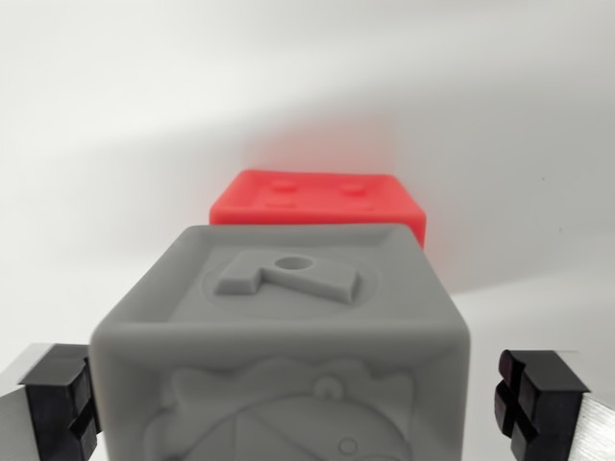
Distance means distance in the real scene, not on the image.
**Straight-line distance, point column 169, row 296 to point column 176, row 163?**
9.6 cm

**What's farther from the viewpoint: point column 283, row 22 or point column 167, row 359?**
Point column 283, row 22

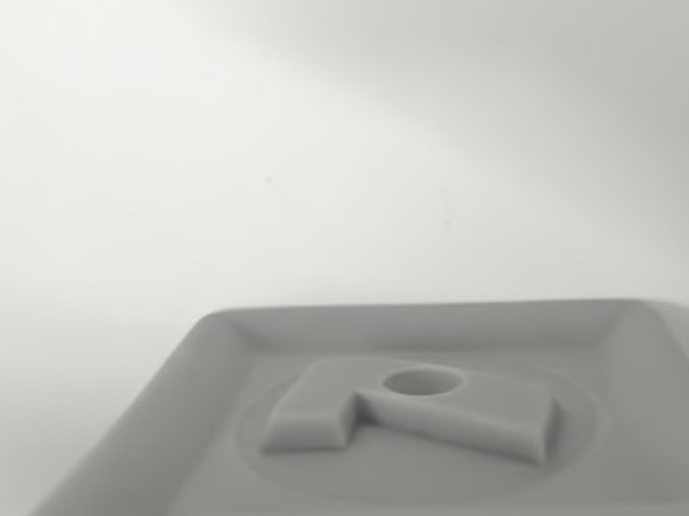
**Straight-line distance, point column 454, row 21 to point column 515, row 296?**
3.2 cm

